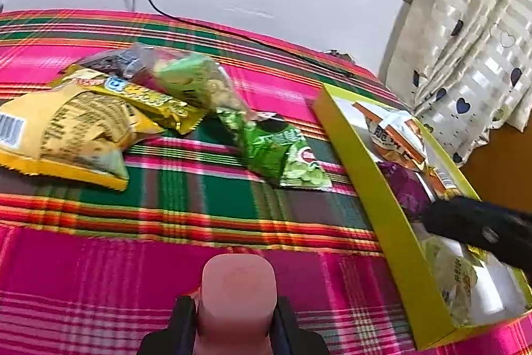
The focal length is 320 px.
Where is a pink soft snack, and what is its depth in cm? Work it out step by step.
Location: (238, 292)
Endpoints: (197, 315), (272, 315)
Size in pixels = 272 - 197 = 75 px
True size ≈ 2.4 cm
Depth = focal length × true size / size in pixels = 320 × 2.4 / 75 = 10.2 cm
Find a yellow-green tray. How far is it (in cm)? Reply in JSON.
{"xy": [378, 198], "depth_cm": 21.9}
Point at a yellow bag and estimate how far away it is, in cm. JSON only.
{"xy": [58, 135], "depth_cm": 13.7}
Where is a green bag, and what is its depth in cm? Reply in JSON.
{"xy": [284, 156], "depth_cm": 21.2}
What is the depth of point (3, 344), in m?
0.110
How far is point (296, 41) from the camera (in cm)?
68.2
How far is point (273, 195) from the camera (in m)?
0.220
